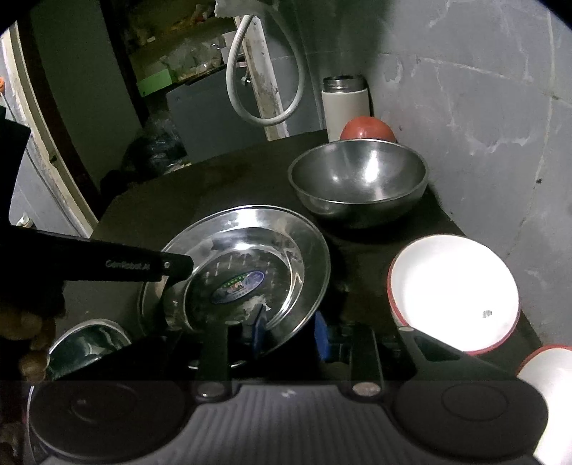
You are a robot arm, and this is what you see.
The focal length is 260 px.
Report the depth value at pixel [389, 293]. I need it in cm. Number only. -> 14.5
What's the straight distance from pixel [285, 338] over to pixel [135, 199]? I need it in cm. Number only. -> 41.7
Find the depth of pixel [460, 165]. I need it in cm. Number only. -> 19.3
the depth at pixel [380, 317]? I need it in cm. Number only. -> 17.3
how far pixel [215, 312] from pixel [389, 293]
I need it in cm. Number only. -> 12.0
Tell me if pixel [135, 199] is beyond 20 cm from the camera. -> Yes
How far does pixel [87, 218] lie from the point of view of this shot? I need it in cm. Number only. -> 75.0
